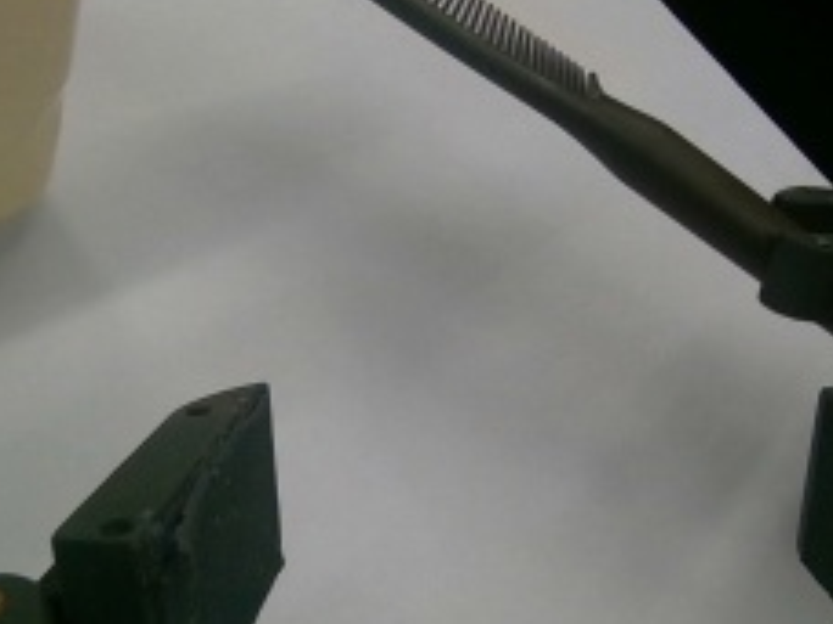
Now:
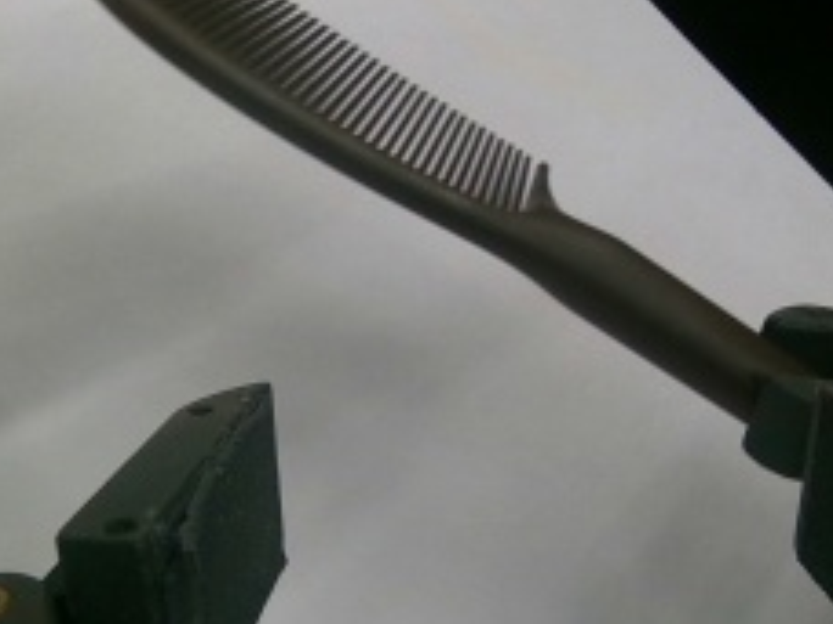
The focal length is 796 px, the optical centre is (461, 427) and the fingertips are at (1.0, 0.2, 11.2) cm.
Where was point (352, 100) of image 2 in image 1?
[448, 1]
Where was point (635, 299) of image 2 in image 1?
[676, 172]
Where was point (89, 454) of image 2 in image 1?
[182, 324]
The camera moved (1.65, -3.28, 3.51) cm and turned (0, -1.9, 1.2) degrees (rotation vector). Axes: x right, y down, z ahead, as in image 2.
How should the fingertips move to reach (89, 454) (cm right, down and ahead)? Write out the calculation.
Match in image 1: (182, 324)
Lens distortion: small
With the camera's turn undone = (182, 324) rotated by (0, 1.9, -1.2) degrees = (209, 331)
Shift in y = 331 − 454 = -123 px
Pixels from centre = 331 − 427 = -96 px
Depth = (focal length × move down − pixels from centre × move ahead) ÷ shift = (796 × (-3.28) − (-96) × 3.51) ÷ (-123) = (-2610.88 − (-336.96)) ÷ (-123) = -2273.92 ÷ (-123) = 18.5 cm
Right of the camera = (x − centre x) × depth ÷ focal length = (89 − 461) × 18.5 ÷ 796 = -8.6 cm
Down from the camera = (y − centre y) × depth ÷ focal length = (454 − 427) × 18.5 ÷ 796 = 0.6 cm
From the fingertips = (right, down, depth) − fingertips = (-8.6, 0.6, 18.5) − (1.0, 0.2, 11.2) = (-9.6, 0.4, 7.3) cm
Between the fingers? no
